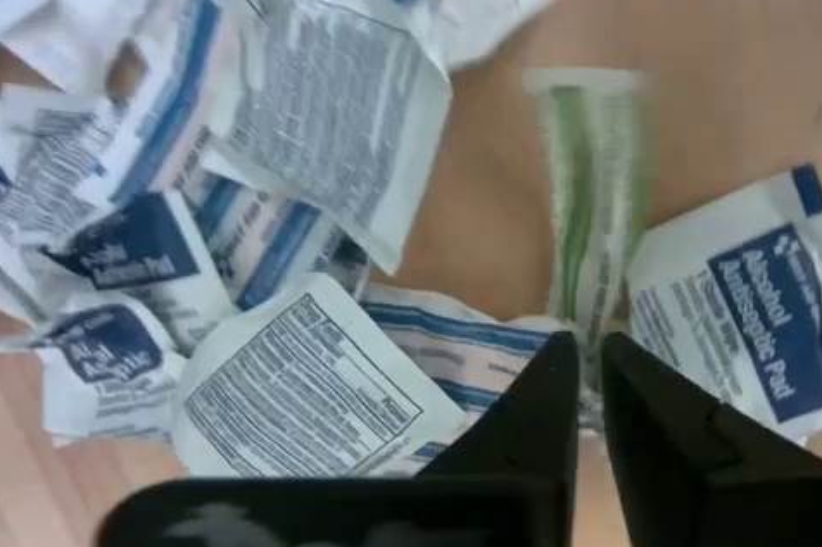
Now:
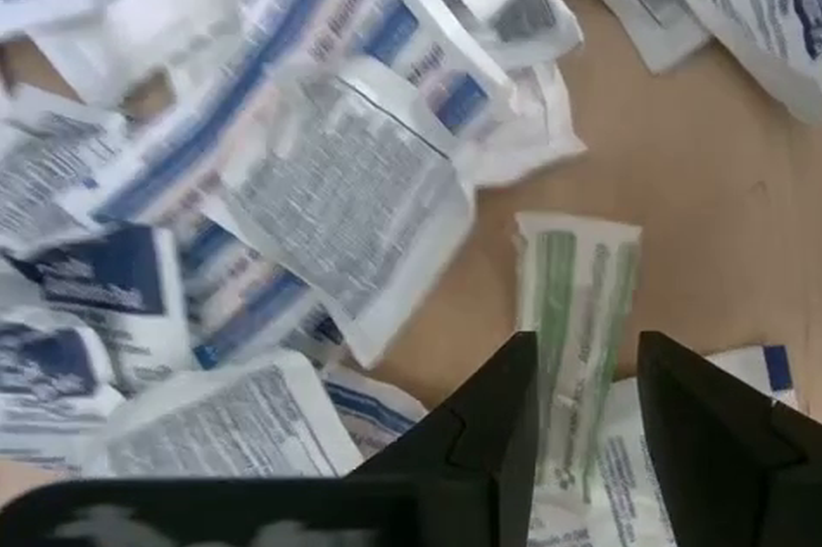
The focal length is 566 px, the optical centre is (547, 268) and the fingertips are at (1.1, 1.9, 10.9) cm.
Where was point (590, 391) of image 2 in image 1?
[619, 250]
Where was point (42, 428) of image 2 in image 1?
[134, 406]
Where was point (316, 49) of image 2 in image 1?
out of view
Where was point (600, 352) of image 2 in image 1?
[622, 209]
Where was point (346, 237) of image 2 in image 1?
[336, 148]
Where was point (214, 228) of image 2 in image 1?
[220, 181]
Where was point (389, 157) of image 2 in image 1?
[353, 52]
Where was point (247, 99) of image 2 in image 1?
[211, 43]
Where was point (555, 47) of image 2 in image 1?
out of view
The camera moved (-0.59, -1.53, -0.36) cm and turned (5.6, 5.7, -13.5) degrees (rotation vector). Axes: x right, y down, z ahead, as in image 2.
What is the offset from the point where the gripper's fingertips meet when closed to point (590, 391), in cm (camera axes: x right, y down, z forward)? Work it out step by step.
Match in image 1: (619, 250)
Lens distortion: small
Without the rotation = (619, 250) rotated by (-5.6, -5.7, 13.5) degrees = (559, 315)
Parallax in y = 315 - 391 = -76 px
Pixels from centre = 315 - 268 = 47 px
Depth = (focal length * move down - pixels from centre * move ahead) / parallax = (566 * (-1.53) - 47 * (-0.36)) / (-76) = (-865.98 - (-16.92)) / (-76) = -849.06 / (-76) = 11.2 cm
Right of the camera = (x - centre x) * depth / focal length = (590 - 547) * 11.2 / 566 = 0.9 cm
Down from the camera = (y - centre y) * depth / focal length = (391 - 268) * 11.2 / 566 = 2.4 cm
Offset = (right, down, depth) - fingertips = (0.9, 2.4, 11.2) - (1.1, 1.9, 10.9) = (-0.2, 0.5, 0.3) cm
Is that point where the fingertips would close? yes
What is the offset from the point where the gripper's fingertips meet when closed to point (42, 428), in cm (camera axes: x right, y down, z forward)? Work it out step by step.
Match in image 1: (134, 406)
Lens distortion: small
Without the rotation = (134, 406) rotated by (-5.6, -5.7, 13.5) degrees = (-1, 361)
Parallax in y = 361 - 428 = -67 px
Pixels from centre = 361 - 268 = 93 px
Depth = (focal length * move down - pixels from centre * move ahead) / parallax = (566 * (-1.53) - 93 * (-0.36)) / (-67) = (-865.98 - (-33.48)) / (-67) = -832.5 / (-67) = 12.4 cm
Right of the camera ≈ -11.2 cm
Down from the camera ≈ 3.6 cm
Offset = (right, down, depth) - fingertips = (-11.2, 3.6, 12.4) - (1.1, 1.9, 10.9) = (-12.3, 1.7, 1.5) cm
Is that point where the fingertips would close? no
